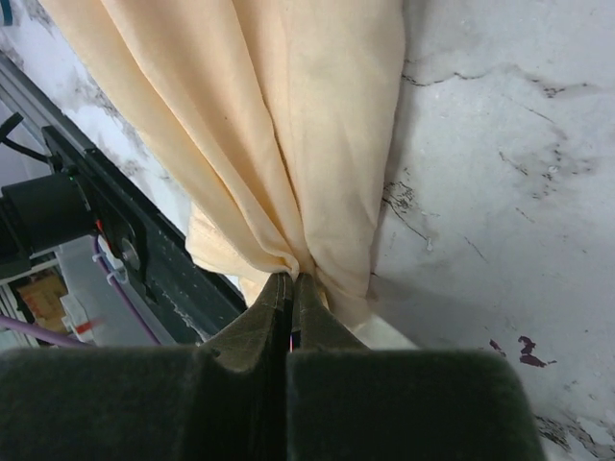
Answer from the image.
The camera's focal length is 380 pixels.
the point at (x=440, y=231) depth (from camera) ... 11.2 cm
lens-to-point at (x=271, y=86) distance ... 13.8 cm
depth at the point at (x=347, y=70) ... 10.8 cm
